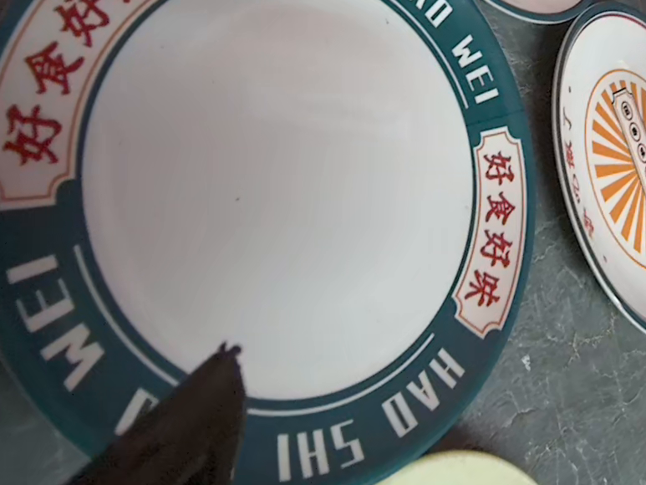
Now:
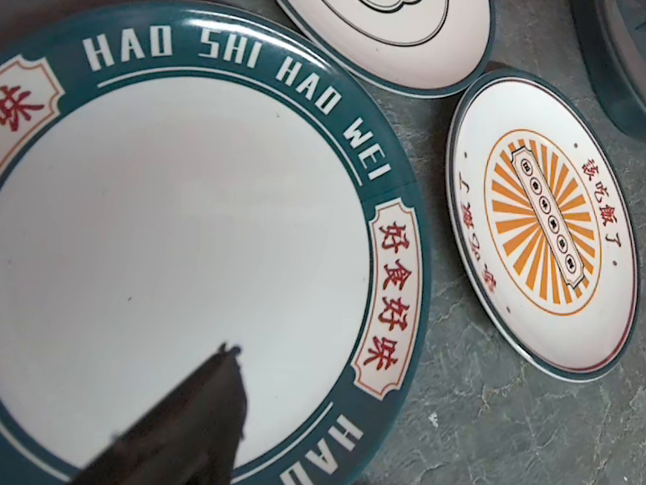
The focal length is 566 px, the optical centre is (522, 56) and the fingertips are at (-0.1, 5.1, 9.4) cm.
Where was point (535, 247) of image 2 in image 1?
[631, 196]
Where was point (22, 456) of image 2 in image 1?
[132, 353]
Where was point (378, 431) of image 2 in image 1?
[480, 371]
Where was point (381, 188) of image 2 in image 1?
[487, 114]
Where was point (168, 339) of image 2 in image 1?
[273, 248]
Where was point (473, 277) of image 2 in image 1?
[574, 219]
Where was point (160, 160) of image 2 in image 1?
[268, 54]
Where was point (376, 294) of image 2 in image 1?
[478, 226]
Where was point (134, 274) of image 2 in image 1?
[241, 174]
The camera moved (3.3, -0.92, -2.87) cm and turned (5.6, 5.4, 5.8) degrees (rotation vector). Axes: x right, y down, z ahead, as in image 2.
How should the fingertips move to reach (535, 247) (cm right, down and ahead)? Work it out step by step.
Match in image 1: (631, 196)
Lens distortion: small
Corrected for the turn = (631, 196) rotated by (-5.6, -5.4, -5.8) degrees = (595, 244)
Disparity in x = 595 - 535 = 60 px
Pixels from centre = 595 - 522 = 73 px
Depth = (focal length * move right - pixels from centre * move ahead) / disparity = (566 * 3.3 - 73 * (-2.87)) / 60 = (1867.8 - (-209.51)) / 60 = 2077.31 / 60 = 34.6 cm
Right of the camera ≈ 0.8 cm
Down from the camera ≈ 11.0 cm
From the fingertips = (right, down, depth) - fingertips = (0.8, 11.0, 34.6) - (-0.1, 5.1, 9.4) = (0.9, 5.9, 25.2) cm
Between the fingers? no
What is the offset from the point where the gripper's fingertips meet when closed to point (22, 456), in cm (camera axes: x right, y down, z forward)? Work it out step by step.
Match in image 1: (132, 353)
Lens distortion: small, but non-square pixels can throw off triangulation
Depth ≈ 15.0 cm
Right of the camera ≈ -13.3 cm
Down from the camera ≈ 10.0 cm
From the fingertips = (right, down, depth) - fingertips = (-13.3, 10.0, 15.0) - (-0.1, 5.1, 9.4) = (-13.2, 4.9, 5.6) cm
Between the fingers? no
